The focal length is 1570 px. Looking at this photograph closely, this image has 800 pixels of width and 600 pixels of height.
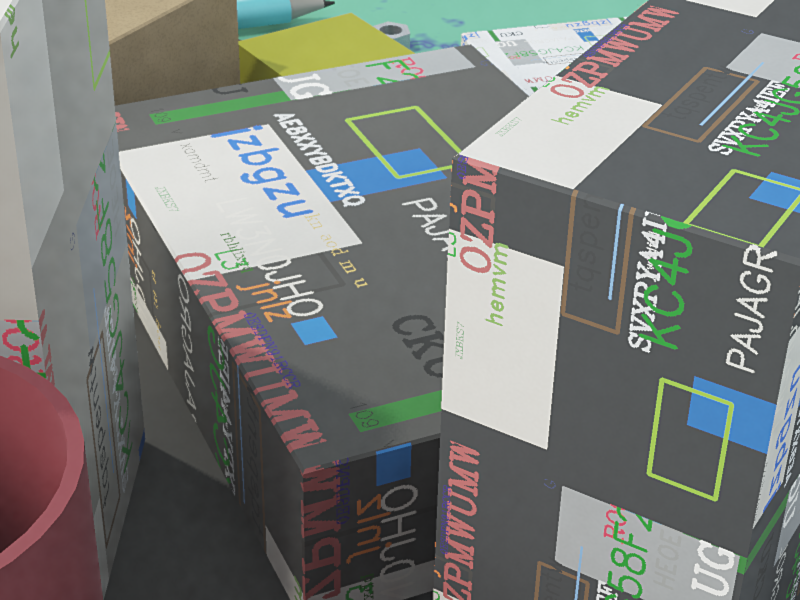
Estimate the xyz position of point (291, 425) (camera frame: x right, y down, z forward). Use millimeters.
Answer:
(-27, 31, 390)

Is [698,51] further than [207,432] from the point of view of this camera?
No

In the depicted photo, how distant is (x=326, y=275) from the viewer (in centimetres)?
44.7

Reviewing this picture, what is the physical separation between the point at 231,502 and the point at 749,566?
0.203 metres

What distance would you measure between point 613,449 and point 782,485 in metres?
0.031

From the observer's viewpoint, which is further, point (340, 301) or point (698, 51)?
point (340, 301)

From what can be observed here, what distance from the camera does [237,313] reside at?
43.0cm

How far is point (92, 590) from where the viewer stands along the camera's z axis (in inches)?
11.64

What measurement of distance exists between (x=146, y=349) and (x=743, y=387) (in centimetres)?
28.8

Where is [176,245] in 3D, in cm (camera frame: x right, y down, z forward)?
(-6.5, -1.6, 45.8)

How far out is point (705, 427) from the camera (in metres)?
0.261

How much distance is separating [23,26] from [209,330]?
13.8cm

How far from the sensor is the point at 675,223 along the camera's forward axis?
246mm

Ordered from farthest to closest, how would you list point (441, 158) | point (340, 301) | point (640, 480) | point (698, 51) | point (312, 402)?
point (441, 158), point (340, 301), point (312, 402), point (698, 51), point (640, 480)

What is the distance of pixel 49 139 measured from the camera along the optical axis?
0.337 metres

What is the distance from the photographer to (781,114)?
0.277m

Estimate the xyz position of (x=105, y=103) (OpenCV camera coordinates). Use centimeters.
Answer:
(-7.4, -4.9, 39.4)

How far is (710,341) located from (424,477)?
15.2 cm

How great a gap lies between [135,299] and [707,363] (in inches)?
11.78

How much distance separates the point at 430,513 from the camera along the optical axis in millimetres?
401

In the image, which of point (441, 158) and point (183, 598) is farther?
point (441, 158)

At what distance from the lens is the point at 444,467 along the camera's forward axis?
0.983ft

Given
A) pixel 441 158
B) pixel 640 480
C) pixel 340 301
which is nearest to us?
pixel 640 480
